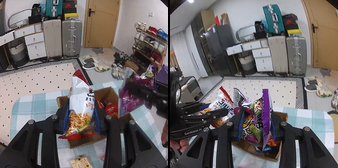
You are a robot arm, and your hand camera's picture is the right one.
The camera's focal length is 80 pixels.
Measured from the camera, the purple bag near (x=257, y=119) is 4 in away.
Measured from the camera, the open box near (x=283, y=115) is 10 in away.
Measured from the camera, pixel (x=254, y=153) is 9 in away.
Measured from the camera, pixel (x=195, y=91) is 65 in away.
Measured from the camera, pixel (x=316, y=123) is 10 in away.
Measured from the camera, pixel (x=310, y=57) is 61 in away.
